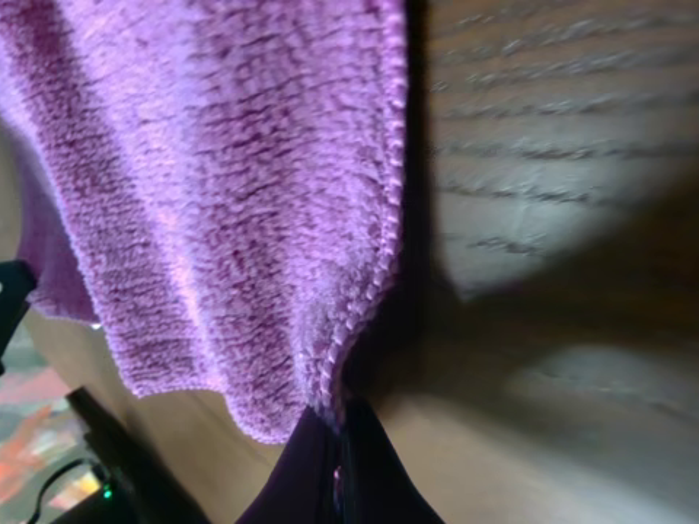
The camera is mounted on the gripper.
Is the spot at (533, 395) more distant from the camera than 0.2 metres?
No.

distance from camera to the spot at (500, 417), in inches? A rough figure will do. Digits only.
3

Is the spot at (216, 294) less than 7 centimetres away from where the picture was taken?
No.

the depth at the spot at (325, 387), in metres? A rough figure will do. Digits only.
0.09

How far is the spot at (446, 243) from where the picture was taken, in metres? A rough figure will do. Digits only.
0.08

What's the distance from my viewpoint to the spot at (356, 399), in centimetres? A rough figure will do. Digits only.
9

